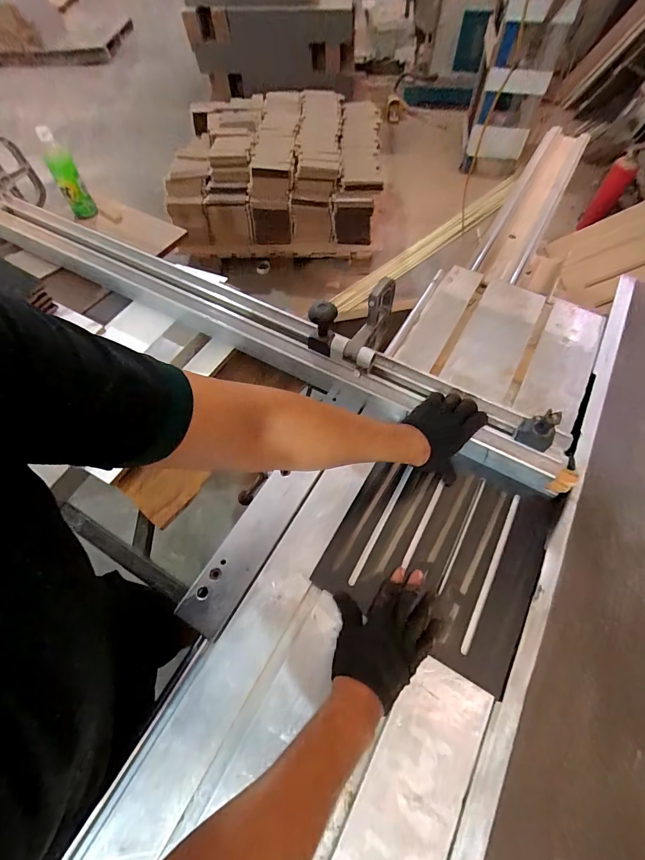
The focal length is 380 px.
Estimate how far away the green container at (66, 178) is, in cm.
97.4
